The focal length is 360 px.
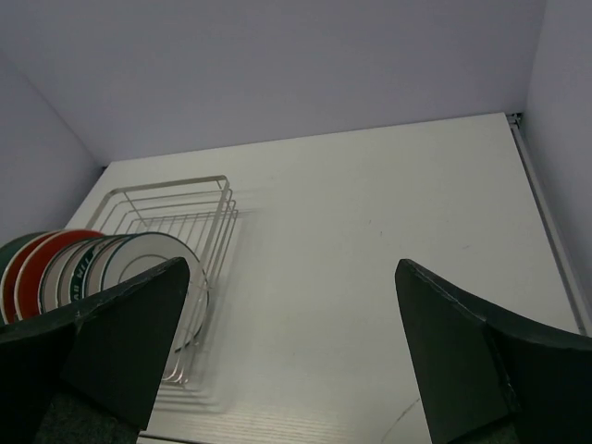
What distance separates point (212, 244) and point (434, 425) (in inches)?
27.68

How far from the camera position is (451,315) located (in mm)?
92

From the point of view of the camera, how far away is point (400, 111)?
83.9 cm

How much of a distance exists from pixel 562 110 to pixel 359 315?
0.479 metres

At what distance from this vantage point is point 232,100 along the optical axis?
2.902 feet

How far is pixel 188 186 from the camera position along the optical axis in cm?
92.4

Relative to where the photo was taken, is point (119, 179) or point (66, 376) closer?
point (66, 376)

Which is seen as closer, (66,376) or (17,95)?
(66,376)

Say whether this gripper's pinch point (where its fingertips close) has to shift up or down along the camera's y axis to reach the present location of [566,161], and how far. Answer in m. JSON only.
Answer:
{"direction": "up", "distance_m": 0.115}

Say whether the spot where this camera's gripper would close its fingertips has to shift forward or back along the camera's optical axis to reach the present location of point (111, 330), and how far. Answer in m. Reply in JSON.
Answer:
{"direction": "back", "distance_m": 0.058}

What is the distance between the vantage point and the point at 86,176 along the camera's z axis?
1.094 m

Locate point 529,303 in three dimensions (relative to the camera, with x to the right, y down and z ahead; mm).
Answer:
(328, 123, 523)

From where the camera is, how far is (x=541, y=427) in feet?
0.203

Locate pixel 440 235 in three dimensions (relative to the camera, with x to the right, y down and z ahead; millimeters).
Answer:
(240, 28, 638)

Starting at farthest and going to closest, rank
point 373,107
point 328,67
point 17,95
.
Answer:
point 17,95
point 373,107
point 328,67

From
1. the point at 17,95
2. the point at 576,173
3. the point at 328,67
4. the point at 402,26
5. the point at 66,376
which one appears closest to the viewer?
the point at 66,376

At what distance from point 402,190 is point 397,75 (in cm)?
25.4

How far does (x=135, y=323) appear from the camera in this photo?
4.11 inches

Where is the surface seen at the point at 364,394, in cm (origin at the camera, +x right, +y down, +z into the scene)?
(8.5, 24.5, 50.5)

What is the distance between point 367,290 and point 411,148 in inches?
14.21

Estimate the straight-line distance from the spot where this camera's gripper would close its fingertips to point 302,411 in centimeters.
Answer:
44.4

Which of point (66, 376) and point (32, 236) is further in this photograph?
point (32, 236)

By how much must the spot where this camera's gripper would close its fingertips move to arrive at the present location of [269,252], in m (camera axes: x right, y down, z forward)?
(-0.062, 0.047, 0.566)

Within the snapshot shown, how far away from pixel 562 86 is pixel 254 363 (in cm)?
67.7

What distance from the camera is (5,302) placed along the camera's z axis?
521mm

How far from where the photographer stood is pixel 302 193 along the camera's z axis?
0.799 metres

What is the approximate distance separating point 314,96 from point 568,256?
592 millimetres
